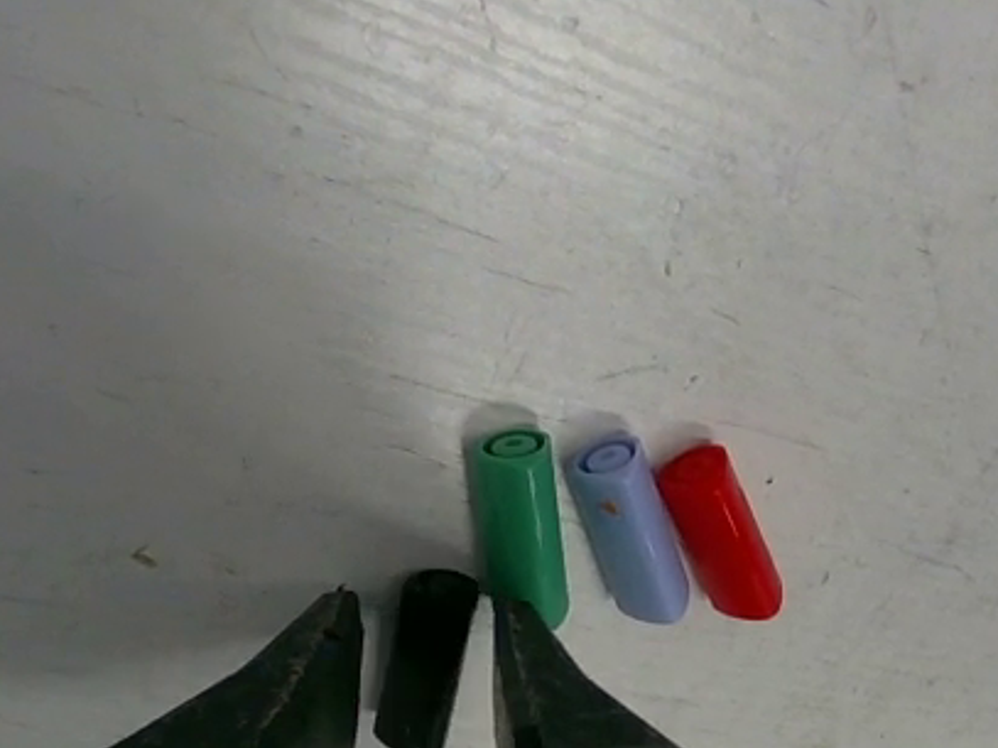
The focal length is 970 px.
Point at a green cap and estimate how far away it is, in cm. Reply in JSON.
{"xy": [521, 526], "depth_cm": 14.4}
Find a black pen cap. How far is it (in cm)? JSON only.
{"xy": [425, 668], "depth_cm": 15.4}
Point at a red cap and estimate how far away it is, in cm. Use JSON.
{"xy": [722, 530], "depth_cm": 15.4}
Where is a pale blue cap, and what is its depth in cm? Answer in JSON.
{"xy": [631, 530], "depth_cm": 14.8}
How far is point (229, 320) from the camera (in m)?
0.13
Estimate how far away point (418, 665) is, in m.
0.15
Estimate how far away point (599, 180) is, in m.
0.13
